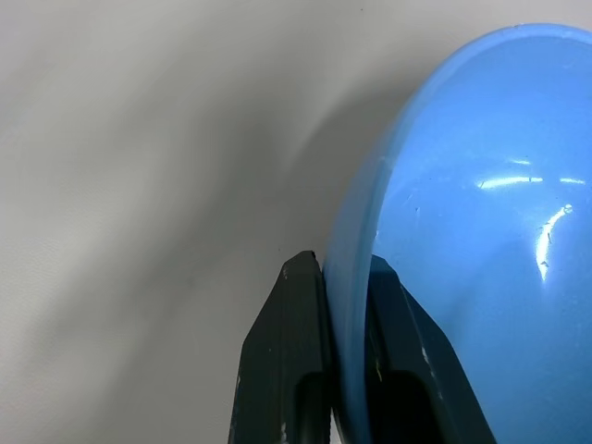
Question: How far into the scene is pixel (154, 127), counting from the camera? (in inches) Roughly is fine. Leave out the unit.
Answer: 5

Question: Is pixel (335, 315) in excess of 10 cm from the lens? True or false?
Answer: False

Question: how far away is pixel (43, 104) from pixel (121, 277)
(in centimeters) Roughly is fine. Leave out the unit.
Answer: 6

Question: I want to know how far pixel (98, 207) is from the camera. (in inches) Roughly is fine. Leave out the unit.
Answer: 4

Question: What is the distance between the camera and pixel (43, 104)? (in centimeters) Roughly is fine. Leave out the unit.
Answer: 11

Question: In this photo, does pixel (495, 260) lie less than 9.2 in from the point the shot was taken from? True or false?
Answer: True

